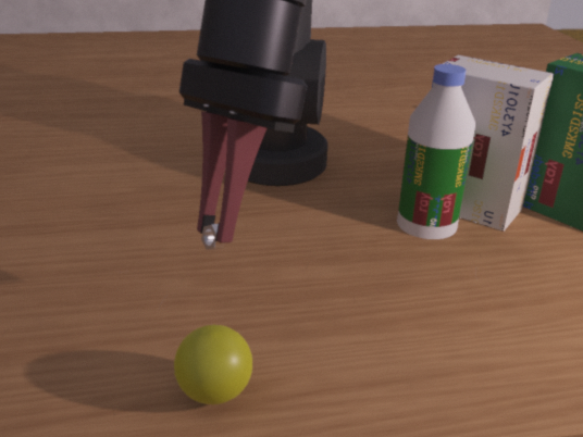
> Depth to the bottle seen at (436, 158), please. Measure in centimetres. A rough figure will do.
64
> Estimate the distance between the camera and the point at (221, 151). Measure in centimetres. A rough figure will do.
52
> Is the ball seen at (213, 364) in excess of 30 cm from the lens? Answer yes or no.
Yes
